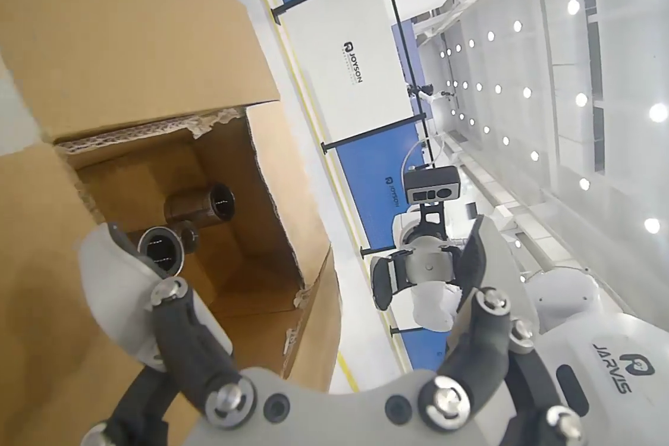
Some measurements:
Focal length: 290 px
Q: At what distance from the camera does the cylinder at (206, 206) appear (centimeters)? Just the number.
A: 34.4
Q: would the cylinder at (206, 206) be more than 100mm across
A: No
